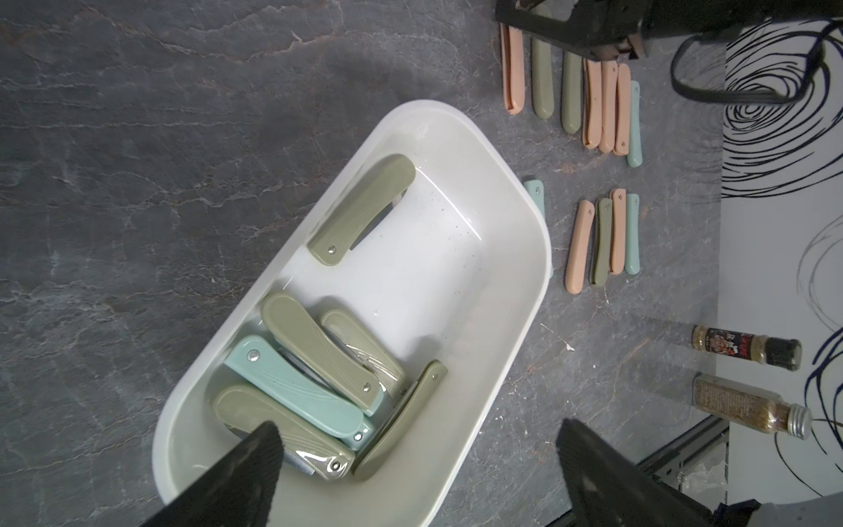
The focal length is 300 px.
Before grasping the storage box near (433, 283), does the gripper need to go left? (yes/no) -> no
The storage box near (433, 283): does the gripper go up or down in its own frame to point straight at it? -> down
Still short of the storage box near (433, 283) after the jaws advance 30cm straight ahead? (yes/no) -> no
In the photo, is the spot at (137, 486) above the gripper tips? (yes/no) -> no
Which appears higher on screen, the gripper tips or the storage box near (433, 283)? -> the storage box near (433, 283)
